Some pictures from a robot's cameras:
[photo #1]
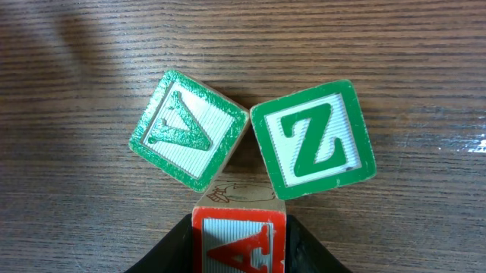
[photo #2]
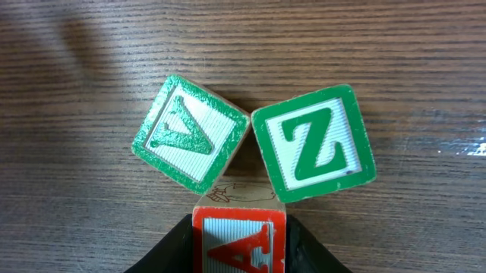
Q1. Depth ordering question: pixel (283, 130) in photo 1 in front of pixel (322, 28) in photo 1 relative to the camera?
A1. yes

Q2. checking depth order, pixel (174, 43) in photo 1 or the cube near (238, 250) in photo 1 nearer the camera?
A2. cube near (238, 250) in photo 1

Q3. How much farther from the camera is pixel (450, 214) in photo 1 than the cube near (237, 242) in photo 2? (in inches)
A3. 0.9

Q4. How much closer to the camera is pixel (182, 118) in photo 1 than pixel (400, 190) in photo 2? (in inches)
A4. 0.9

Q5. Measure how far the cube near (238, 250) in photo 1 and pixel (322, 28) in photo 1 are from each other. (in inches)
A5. 3.5

